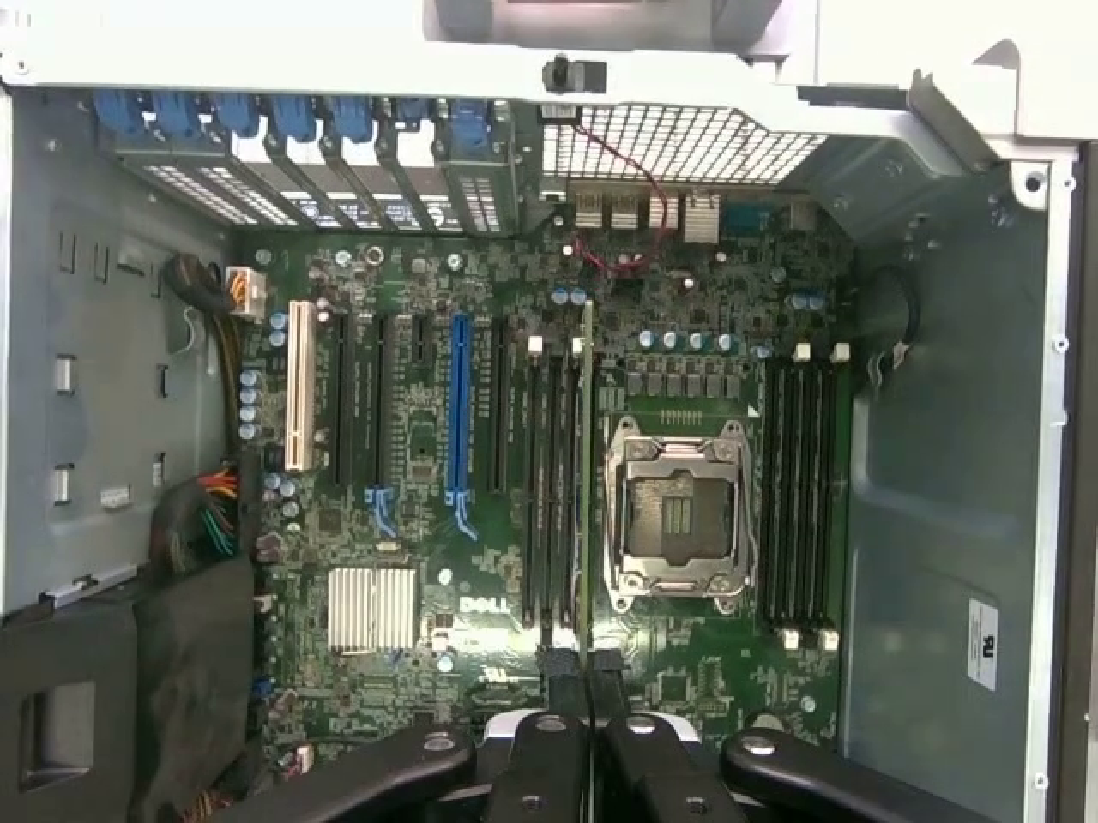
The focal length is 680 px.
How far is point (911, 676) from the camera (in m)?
0.297
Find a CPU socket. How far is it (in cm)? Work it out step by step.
Pixel: (680, 540)
Edge pixels: (679, 436), (679, 595)
Span in pixels = 595 - 436 = 159 px
Physical span ~ 8.4 cm
Depth = focal length * physical span / span in pixels = 680 * 8.4 / 159 = 35.9 cm
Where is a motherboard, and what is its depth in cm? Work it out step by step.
Pixel: (527, 450)
Edge pixels: (262, 488), (844, 474)
Span in pixels = sqrt((844 - 262)**2 + (488 - 474)**2) = 582 px
Physical span ~ 30.5 cm
Depth = focal length * physical span / span in pixels = 680 * 30.5 / 582 = 35.6 cm
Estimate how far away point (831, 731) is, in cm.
36.1
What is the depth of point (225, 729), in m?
0.307
